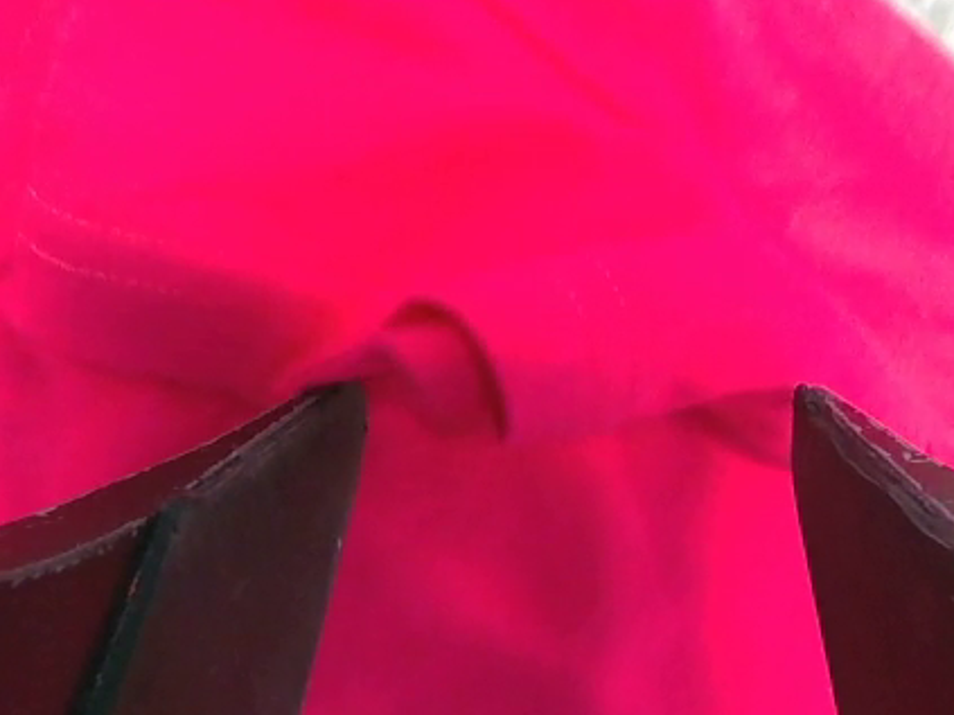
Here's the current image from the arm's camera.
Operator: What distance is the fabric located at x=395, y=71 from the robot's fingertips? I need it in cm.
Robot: 6.5
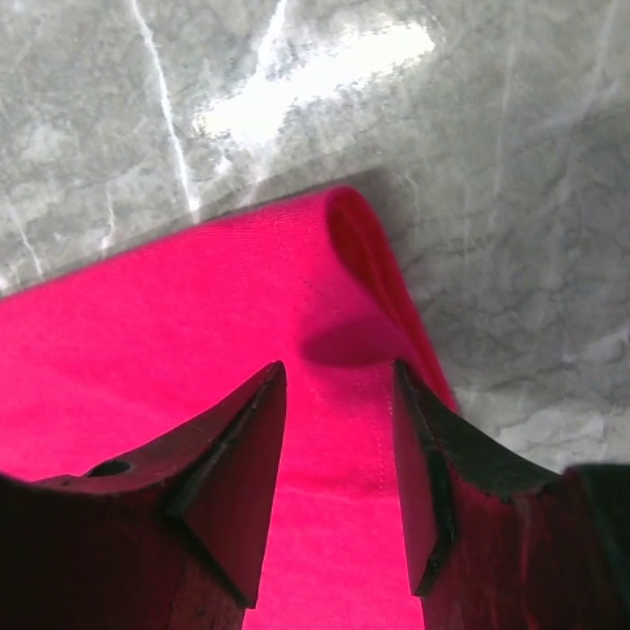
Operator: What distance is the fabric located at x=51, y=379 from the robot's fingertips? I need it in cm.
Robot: 13.7
